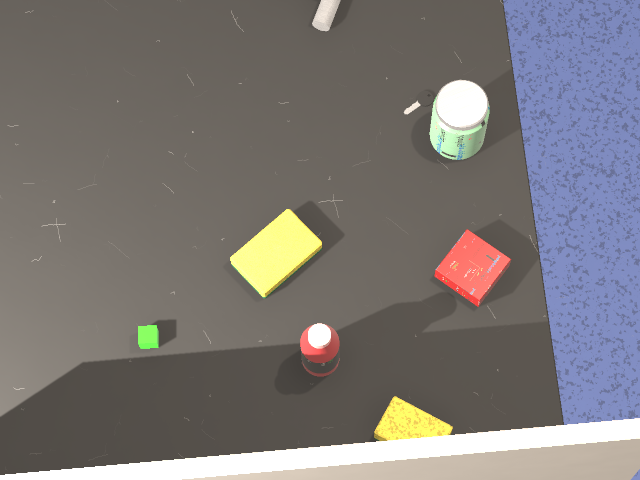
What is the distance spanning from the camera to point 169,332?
7.127ft

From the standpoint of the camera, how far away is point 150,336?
2.145 metres

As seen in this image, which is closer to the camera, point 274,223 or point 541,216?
point 274,223

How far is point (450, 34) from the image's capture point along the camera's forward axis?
2.323m

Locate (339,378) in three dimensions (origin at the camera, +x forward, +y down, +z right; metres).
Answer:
(2.147, 0.186, 0.026)

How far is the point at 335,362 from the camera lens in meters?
2.119

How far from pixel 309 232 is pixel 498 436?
0.685 metres

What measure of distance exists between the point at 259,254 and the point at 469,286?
11.38 inches

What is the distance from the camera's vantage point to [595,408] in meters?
2.890

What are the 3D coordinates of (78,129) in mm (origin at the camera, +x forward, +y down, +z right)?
(2279, -158, -345)

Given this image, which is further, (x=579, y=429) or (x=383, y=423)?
(x=383, y=423)

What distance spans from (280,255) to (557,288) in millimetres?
934

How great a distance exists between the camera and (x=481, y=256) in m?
2.173

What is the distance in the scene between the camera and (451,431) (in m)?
2.098

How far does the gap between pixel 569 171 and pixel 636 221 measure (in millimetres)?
159

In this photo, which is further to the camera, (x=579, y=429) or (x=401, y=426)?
(x=401, y=426)

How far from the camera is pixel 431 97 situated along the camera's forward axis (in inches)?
89.97
